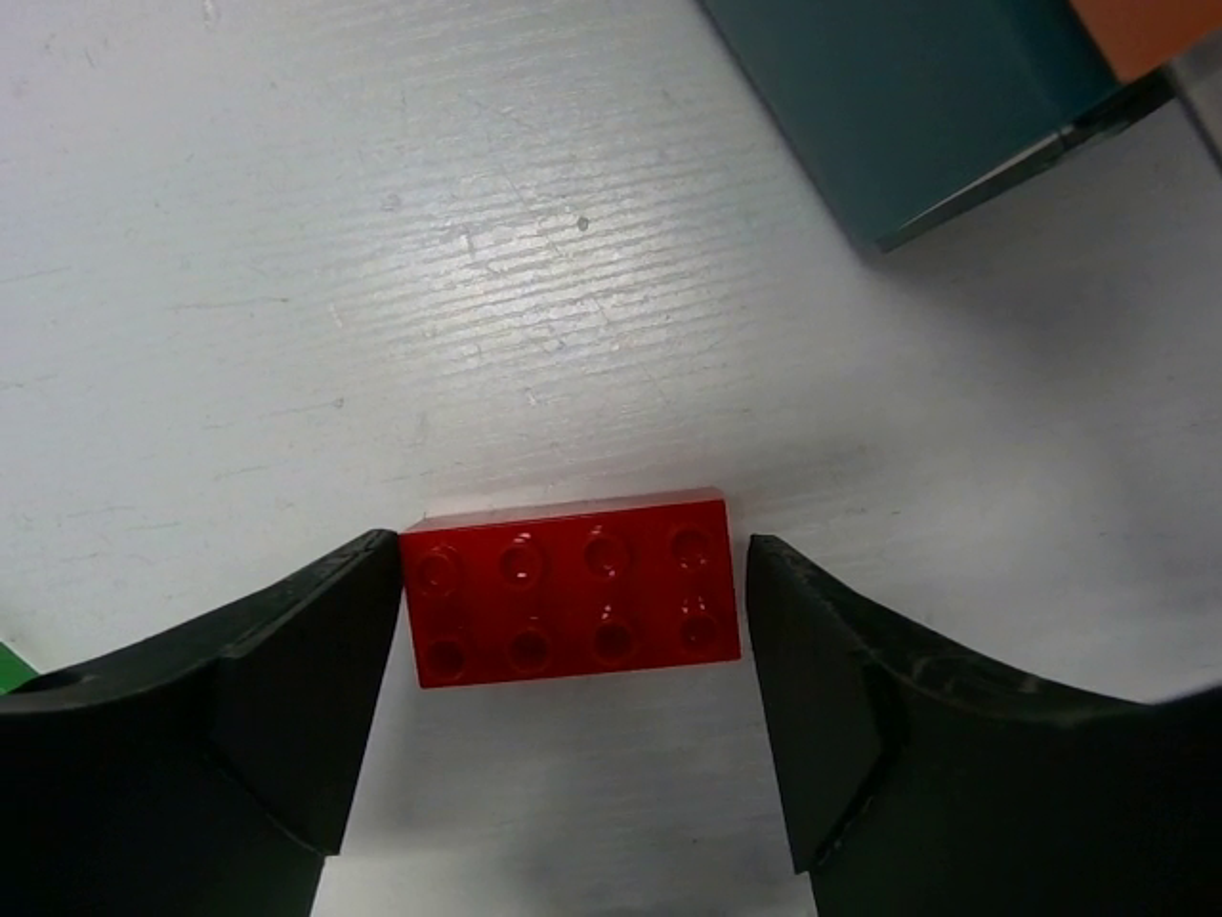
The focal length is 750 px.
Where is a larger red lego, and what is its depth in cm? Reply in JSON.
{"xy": [617, 583], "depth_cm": 13.8}
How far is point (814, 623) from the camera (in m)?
0.10
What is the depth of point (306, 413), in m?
0.16
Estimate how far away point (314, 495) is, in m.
0.17
